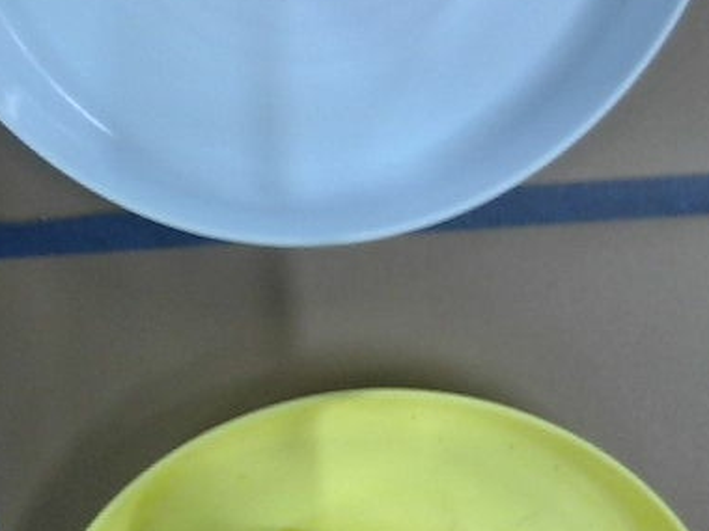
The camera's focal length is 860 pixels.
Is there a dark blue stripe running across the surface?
Yes, a dark blue stripe runs across it.
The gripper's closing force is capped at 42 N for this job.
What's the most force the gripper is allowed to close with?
42 N
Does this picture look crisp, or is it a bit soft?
A bit soft and grainy
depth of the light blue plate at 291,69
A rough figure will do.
Approximately 8 inches.
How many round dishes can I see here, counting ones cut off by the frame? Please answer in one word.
Two
